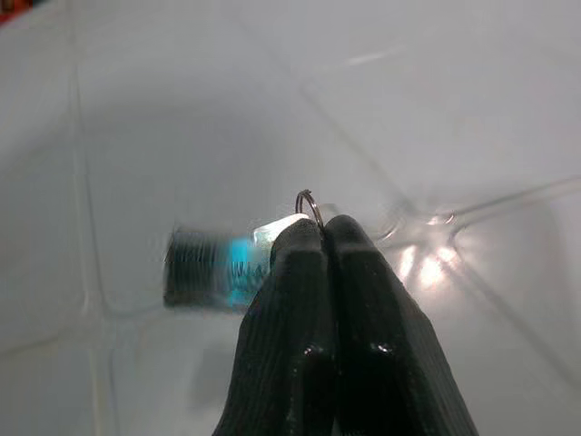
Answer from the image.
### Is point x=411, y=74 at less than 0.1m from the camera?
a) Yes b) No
b

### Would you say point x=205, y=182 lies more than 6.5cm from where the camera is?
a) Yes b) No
a

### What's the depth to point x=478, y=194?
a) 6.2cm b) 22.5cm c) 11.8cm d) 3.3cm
c

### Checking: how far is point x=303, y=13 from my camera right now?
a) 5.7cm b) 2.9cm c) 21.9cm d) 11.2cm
c

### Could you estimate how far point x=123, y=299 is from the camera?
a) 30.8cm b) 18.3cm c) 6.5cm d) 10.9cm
d

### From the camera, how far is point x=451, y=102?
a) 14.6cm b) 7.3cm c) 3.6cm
a

